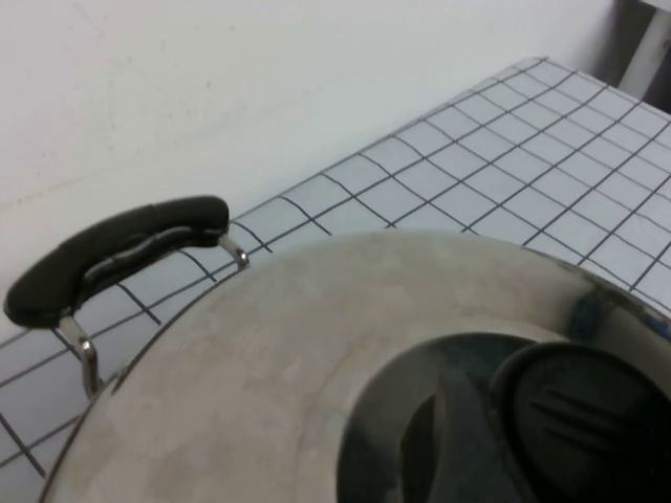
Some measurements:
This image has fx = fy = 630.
camera depth of the spot at x=264, y=65: 41.6 centimeters.
depth to the spot at x=331, y=39: 46.1 centimeters.
nearest to cam (the spot at x=20, y=388|the spot at x=285, y=34): The spot at x=20, y=388.
the spot at x=122, y=192 z-depth: 38.0 centimeters.
depth to the spot at x=471, y=115: 72.0 centimeters.
depth reading for the spot at x=568, y=28: 81.6 centimeters.
